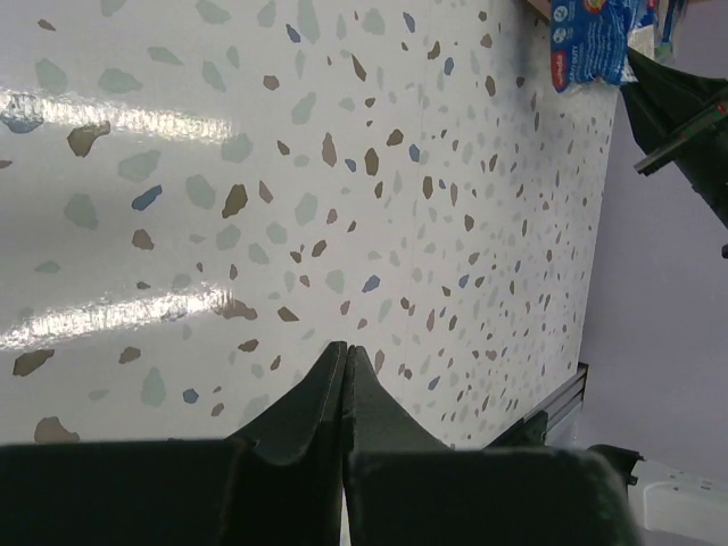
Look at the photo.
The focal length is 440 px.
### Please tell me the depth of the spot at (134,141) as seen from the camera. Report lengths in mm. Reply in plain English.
As far as I can tell, the spot at (134,141) is 197 millimeters from the camera.

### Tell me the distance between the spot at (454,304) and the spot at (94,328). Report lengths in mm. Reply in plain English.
The distance separating the spot at (454,304) and the spot at (94,328) is roughly 308 millimeters.

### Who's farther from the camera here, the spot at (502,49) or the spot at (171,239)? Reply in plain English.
Between the spot at (502,49) and the spot at (171,239), the object deeper in the scene is the spot at (502,49).

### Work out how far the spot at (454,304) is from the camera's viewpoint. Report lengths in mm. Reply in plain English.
The spot at (454,304) has a depth from the camera of 429 millimeters.

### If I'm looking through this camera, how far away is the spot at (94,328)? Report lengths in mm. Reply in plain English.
The spot at (94,328) has a depth from the camera of 198 millimeters.

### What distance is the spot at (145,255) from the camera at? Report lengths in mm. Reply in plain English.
The distance from the camera to the spot at (145,255) is 210 millimeters.

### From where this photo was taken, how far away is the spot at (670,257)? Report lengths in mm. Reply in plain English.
The spot at (670,257) lies at roughly 702 millimeters from the camera.

